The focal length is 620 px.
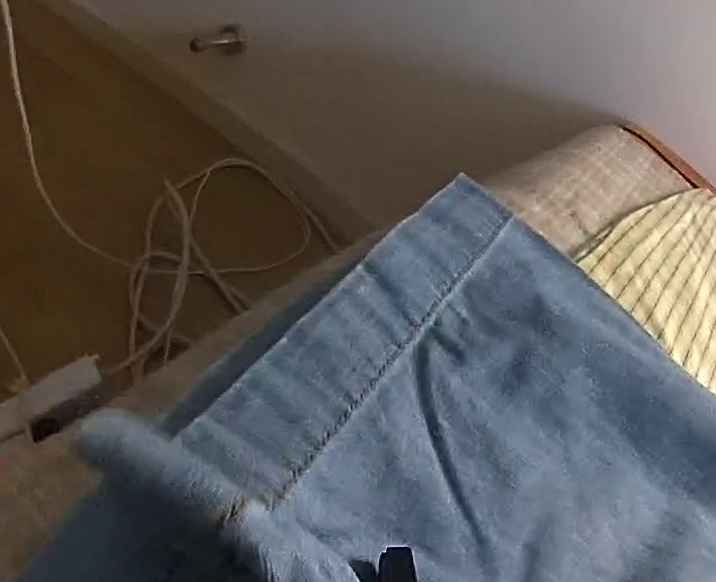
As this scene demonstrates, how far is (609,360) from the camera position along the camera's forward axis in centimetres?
20.2

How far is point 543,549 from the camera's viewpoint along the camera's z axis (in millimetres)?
147

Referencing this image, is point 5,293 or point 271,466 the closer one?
point 271,466

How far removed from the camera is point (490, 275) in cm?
21.2

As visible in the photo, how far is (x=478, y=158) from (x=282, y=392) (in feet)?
1.876

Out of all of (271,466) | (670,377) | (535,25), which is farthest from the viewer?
(535,25)

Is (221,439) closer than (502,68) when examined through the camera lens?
Yes

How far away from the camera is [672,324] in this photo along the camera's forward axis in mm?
262

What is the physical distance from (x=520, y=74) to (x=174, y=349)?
45.3cm

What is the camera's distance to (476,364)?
0.182 meters

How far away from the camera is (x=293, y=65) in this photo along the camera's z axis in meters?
0.760

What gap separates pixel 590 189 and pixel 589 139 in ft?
0.371

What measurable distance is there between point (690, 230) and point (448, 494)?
306 millimetres

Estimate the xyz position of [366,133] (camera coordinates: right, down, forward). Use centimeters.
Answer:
(1.0, -19.5, 74.5)

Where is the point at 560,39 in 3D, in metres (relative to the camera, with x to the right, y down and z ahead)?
(0.198, -0.258, 0.559)

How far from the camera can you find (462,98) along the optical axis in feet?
2.138

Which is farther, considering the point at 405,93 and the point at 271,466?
the point at 405,93

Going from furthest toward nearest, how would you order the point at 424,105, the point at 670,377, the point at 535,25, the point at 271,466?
the point at 424,105
the point at 535,25
the point at 670,377
the point at 271,466

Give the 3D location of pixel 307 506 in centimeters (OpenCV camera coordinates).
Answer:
(-1.1, 4.8, 13.0)

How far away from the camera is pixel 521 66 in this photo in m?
0.595

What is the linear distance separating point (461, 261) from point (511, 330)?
3.1cm

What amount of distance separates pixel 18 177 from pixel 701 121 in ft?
2.511

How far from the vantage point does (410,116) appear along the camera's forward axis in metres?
0.699
